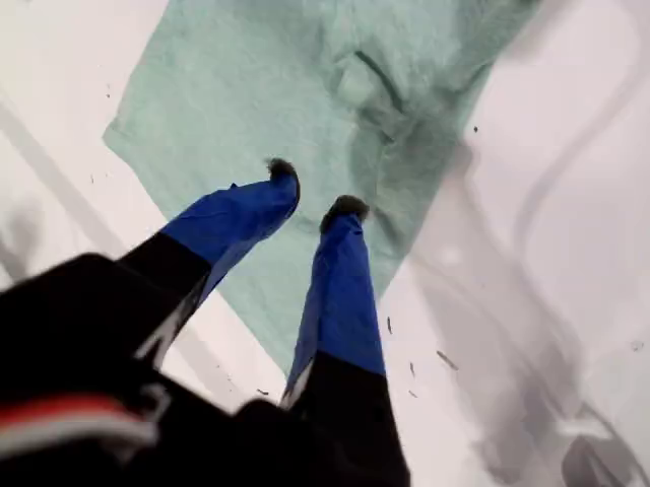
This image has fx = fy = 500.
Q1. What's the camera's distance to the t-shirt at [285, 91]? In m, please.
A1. Roughly 0.317m from the viewpoint.

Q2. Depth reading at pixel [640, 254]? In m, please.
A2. I'd estimate 0.257m.

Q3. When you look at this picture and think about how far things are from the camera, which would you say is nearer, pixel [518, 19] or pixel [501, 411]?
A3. Pixel [518, 19] is closer.

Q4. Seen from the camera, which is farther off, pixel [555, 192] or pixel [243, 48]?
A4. Pixel [243, 48].

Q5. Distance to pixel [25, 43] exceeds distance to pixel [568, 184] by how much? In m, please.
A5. About 0.183m further away.

